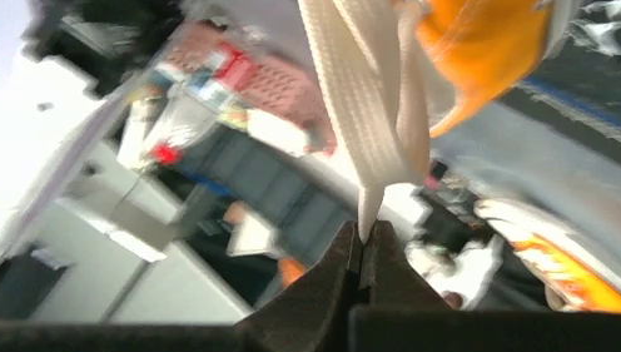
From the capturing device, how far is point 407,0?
13.6cm

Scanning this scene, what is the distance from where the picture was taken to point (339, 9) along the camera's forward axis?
4.19 inches

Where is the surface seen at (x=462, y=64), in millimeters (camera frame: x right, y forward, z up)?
(42, 146, 31)

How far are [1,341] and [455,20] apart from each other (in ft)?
0.410

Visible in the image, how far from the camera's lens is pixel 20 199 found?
0.473 m

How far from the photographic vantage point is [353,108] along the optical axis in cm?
11.0

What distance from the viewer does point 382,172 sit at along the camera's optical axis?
4.56 inches

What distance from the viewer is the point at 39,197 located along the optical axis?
0.476 metres

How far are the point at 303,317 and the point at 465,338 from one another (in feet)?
0.165

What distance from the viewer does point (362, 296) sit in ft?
0.328

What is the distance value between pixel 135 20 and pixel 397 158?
346 millimetres

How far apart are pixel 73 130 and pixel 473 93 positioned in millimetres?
372

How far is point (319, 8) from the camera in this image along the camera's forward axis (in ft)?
0.348

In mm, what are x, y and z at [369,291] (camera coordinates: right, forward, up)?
(10, 92, -19)

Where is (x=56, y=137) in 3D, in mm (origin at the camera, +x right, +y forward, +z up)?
(-193, 452, 30)

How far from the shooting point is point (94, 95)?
0.429m
